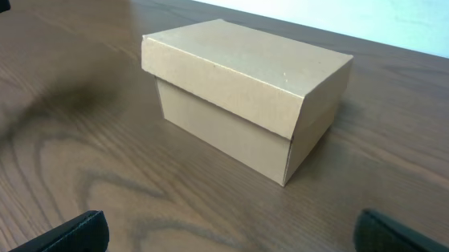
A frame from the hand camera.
How far is the box at pixel [251, 84] from me, looking through this camera? Round it. Tell me briefly.
Answer:
Somewhere near 0.22 metres.
The box at pixel [251, 84] right of the gripper?
Answer:
Yes.
